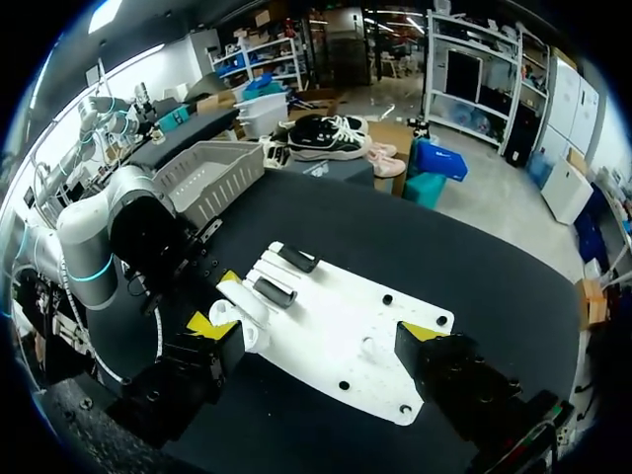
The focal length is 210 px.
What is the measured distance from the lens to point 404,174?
1044 mm

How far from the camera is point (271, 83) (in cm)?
190.5

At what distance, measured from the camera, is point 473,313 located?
22.9cm

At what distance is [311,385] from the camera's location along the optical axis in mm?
207

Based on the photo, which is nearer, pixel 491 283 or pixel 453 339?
pixel 453 339

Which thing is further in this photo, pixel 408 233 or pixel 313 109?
pixel 313 109

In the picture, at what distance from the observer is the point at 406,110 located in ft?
8.418

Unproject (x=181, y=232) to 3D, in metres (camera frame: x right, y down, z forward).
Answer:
(-0.142, -0.016, 0.178)

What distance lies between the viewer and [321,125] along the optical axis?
653mm

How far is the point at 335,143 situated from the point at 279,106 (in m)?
1.257

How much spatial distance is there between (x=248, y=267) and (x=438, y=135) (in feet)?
9.097

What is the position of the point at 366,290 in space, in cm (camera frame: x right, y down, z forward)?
(6.2, 5.7, 27.0)

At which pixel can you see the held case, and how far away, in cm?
(242, 314), 13.9 cm

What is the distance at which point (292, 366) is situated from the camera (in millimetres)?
223

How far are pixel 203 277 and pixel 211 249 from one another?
21.9 cm

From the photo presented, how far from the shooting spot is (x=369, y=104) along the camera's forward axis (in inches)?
109.45

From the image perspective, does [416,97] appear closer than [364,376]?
No

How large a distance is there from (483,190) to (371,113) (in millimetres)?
1948

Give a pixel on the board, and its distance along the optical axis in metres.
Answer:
[346, 337], 0.237 metres
